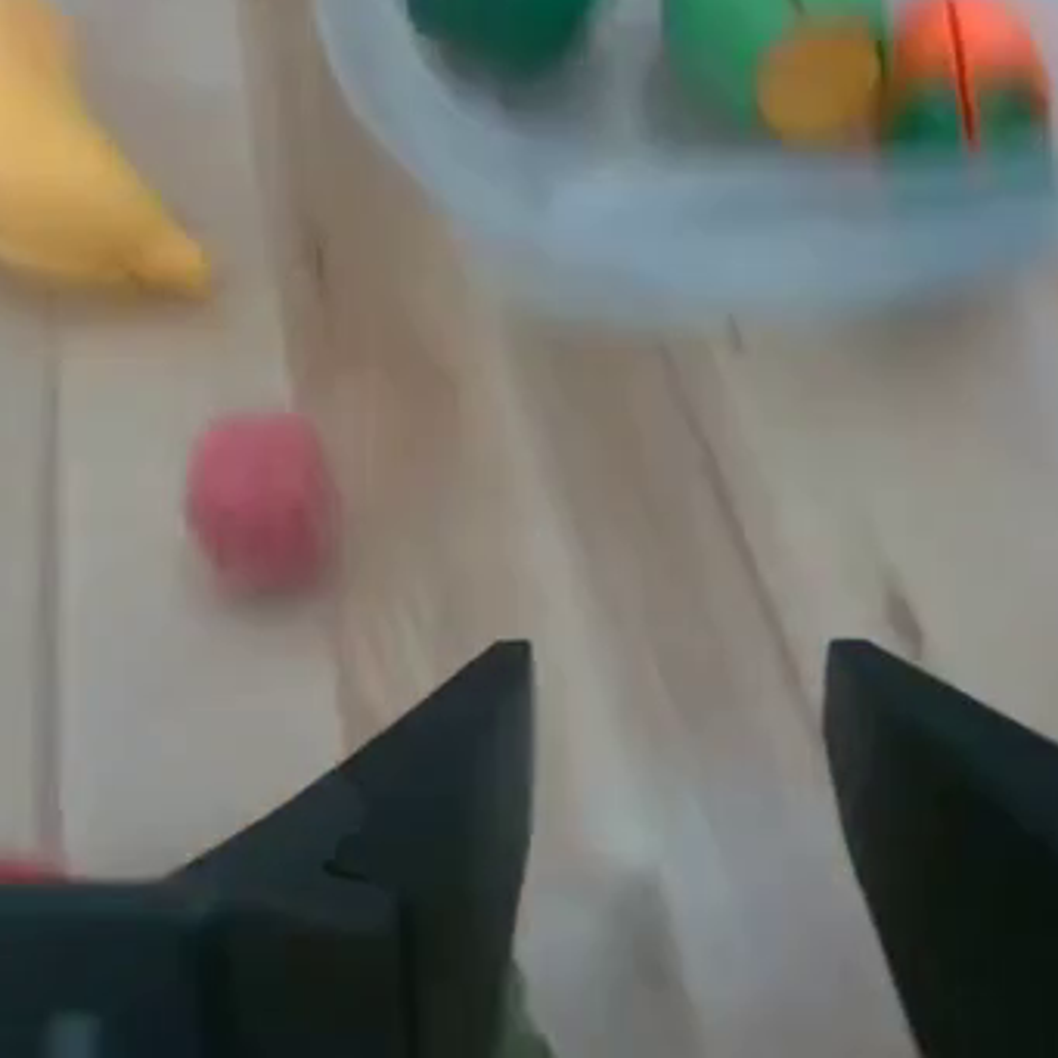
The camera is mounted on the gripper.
Which side edge of the image does the small pink berry @ (255, 485) fail to be nearer to than the yellow banana @ (29, 178), left or right? -> Left.
If this photo were flipped top to bottom, would the small pink berry @ (255, 485) appear to the left or right of the yellow banana @ (29, 178)? -> Right.
Scanning this photo from bottom to top, which do you reach first, the yellow banana @ (29, 178) or the small pink berry @ (255, 485)? -> The small pink berry.
In image coordinates where y increases downward, which object has the bigger y value: the small pink berry @ (255, 485) or the yellow banana @ (29, 178)? -> The small pink berry.
